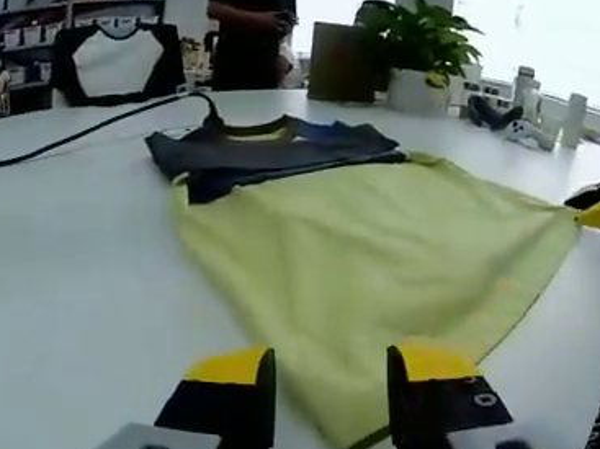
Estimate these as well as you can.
distance from camera to the surface at 388,214?
(A) 26.6cm (B) 40.2cm (C) 17.6cm (D) 60.9cm
Answer: A
distance from camera to the surface at 349,436?
(A) 6.5cm (B) 10.8cm
Answer: B
distance from camera to the surface at 257,299?
(A) 17.2cm (B) 8.2cm
Answer: A
